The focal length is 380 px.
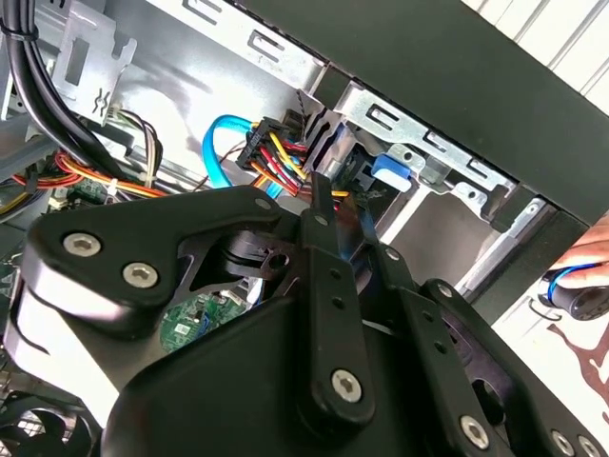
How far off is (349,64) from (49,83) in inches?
5.16

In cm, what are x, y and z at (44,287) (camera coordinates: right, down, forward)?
(-4.6, 1.1, 6.6)

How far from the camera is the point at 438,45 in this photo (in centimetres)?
12.1

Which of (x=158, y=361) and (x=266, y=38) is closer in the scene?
(x=158, y=361)

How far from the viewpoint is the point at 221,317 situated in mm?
360

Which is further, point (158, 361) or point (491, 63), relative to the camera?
point (491, 63)

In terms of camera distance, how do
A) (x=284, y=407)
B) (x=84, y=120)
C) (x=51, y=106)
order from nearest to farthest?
(x=284, y=407) < (x=51, y=106) < (x=84, y=120)

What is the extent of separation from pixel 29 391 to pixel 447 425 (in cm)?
39.6

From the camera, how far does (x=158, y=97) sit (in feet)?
0.935

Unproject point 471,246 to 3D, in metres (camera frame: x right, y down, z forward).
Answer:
(0.084, 0.010, 0.188)

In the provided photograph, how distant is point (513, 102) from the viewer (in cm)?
13.1

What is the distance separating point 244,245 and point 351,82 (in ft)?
0.220

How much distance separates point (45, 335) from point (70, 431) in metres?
0.336

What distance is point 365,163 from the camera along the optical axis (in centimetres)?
16.1

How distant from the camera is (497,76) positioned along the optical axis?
12.7 centimetres

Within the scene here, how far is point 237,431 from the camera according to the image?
2.25 inches

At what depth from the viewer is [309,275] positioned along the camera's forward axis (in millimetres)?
89
